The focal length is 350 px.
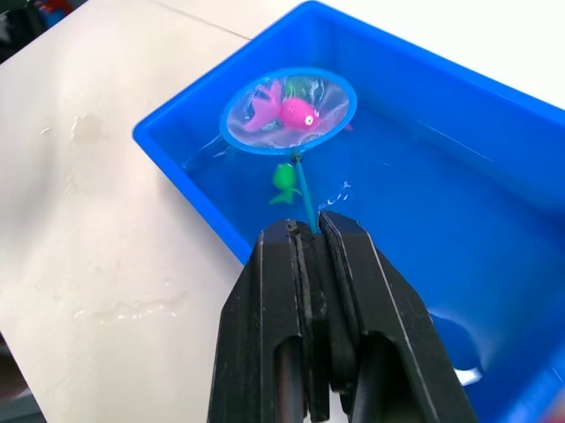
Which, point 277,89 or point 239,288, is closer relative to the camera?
point 239,288

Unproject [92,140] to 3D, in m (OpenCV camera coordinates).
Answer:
(-0.229, -0.082, 0.413)

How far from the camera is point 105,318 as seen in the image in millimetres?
294

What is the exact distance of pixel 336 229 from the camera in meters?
0.07

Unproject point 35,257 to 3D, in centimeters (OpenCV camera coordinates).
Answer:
(-24.9, 4.9, 34.5)

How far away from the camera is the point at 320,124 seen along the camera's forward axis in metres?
0.21

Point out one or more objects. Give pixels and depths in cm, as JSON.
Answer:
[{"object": "pink fish", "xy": [297, 114], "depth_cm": 20.4}]

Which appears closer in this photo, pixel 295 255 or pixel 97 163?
pixel 295 255

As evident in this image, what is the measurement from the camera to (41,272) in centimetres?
33.4

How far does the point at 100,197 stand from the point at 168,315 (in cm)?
16.3

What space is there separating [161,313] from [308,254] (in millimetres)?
251

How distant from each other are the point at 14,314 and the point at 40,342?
0.04m

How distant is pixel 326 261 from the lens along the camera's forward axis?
0.230 feet

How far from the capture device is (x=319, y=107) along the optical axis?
0.21 metres

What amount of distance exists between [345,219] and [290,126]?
137mm

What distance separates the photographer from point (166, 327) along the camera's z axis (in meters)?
0.28

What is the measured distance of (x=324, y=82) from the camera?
20.2 cm

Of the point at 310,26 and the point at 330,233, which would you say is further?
the point at 310,26
